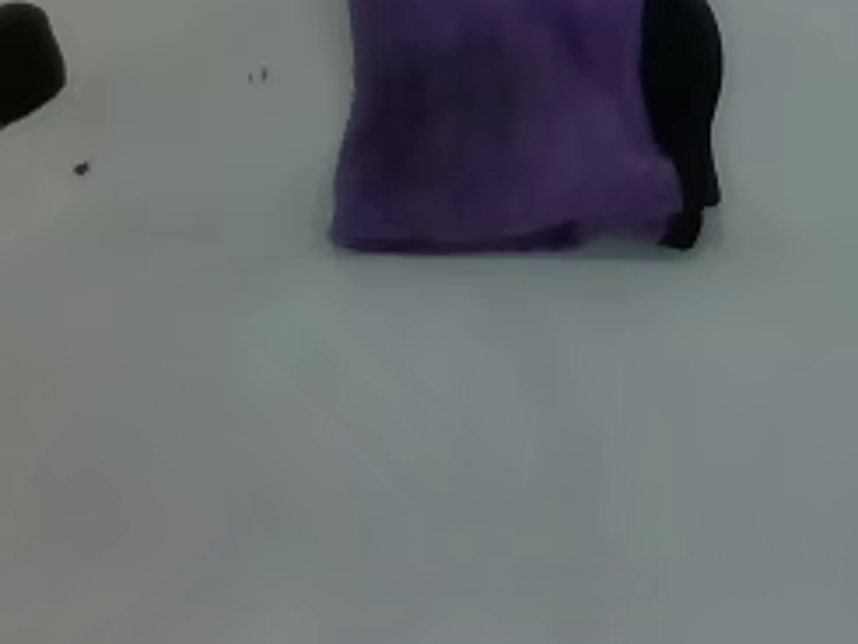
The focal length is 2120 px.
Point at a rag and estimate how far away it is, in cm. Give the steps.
Pixel: (516, 78)
Edges: (353, 37), (723, 60)
Size in the image = √((723 − 353)² + (60 − 37)²) = 371 px
Actual size ≈ 10.4 cm
Depth = focal length × actual size ÷ size in the image = 2120 × 10.4 ÷ 371 = 59.4 cm
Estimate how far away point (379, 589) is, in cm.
51.6
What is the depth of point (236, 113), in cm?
59.2
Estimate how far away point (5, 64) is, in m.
0.60
